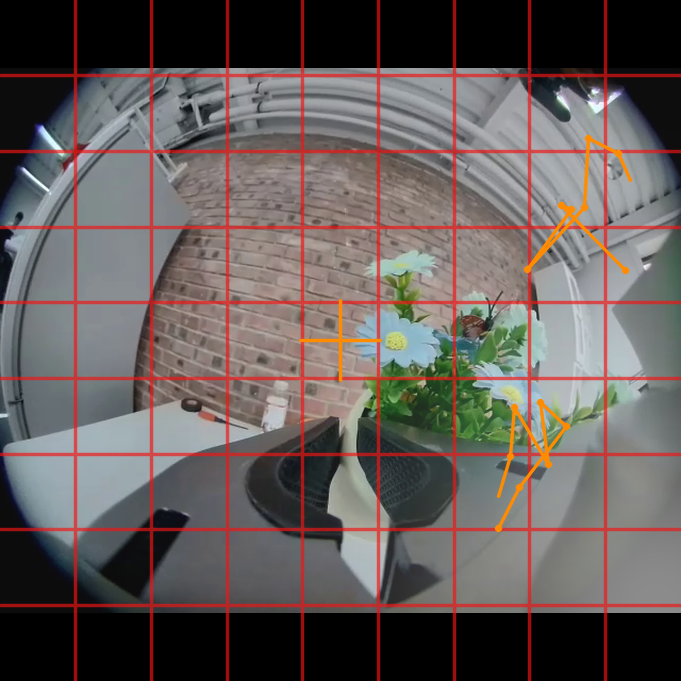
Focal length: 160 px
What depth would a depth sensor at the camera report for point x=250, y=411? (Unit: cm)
49.0 cm.
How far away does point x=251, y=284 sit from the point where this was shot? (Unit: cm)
52.9 cm.
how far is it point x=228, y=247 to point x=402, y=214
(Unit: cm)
80.3 cm.
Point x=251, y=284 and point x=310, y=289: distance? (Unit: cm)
22.2 cm.
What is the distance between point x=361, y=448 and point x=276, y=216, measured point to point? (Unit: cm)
82.2 cm.
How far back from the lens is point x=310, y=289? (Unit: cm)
55.3 cm.
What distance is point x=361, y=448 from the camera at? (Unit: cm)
9.1 cm.
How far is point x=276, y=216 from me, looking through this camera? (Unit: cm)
56.2 cm.
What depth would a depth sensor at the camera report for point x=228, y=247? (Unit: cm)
52.7 cm.
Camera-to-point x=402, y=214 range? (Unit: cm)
63.9 cm.
